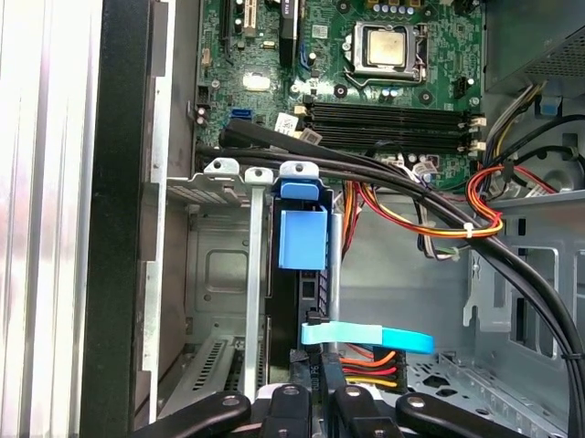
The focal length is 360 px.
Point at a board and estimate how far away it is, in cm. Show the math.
Location: (453, 43)
Endpoints: (198, 72), (480, 72)
Span in pixels = 480 - 198 = 282 px
True span ≈ 24.5 cm
Distance = focal length × true span / span in pixels = 360 × 24.5 / 282 = 31.3 cm
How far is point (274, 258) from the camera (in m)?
0.167
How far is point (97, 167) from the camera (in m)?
0.139
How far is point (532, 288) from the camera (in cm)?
21.0
